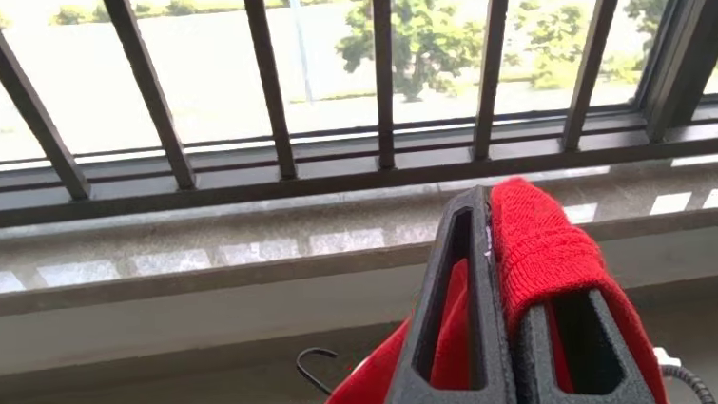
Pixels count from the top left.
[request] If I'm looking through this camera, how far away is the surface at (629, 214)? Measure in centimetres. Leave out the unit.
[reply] 82.7
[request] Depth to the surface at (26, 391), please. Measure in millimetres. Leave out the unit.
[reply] 991
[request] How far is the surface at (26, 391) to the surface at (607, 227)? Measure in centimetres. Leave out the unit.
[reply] 89.8
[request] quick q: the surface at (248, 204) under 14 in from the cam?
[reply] Nope
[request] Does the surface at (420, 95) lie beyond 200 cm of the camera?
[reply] Nope
